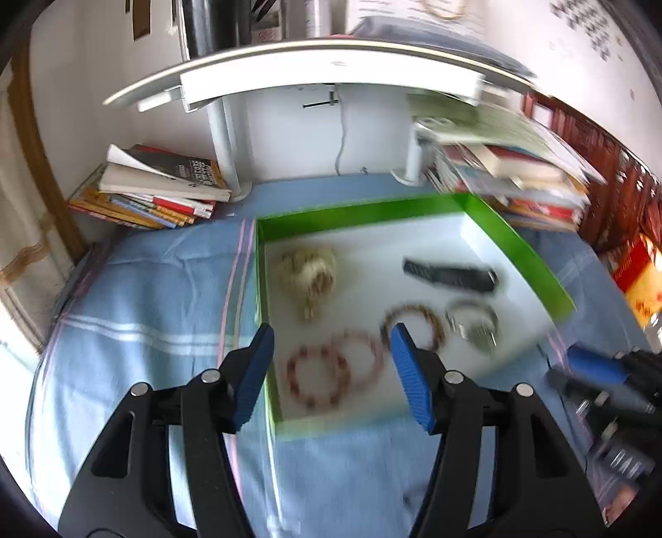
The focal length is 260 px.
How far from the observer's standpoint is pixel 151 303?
261 mm

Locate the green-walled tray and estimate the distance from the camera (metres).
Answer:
(517,244), 0.230 metres

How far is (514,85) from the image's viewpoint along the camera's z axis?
16.2cm

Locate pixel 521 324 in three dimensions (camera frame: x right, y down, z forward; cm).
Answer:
(22.0, 7.1, 22.6)

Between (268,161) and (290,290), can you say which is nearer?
(290,290)

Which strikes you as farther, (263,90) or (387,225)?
(263,90)

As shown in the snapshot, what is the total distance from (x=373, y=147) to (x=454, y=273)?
0.34 metres

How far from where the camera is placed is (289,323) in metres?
0.24

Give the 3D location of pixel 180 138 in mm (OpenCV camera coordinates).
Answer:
(-299, -249, 398)

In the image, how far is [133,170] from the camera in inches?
10.61

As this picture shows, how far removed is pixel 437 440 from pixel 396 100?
1.734 feet

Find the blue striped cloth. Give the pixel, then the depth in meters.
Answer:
(137, 315), 0.244 meters

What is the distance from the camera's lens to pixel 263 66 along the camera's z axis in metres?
0.14

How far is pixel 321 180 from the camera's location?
0.49 m

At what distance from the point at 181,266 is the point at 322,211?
209 mm

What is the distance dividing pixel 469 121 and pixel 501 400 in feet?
1.01

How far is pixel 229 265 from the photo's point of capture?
12.09 inches

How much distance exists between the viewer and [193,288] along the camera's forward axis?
0.28 m

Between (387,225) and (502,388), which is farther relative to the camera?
(387,225)
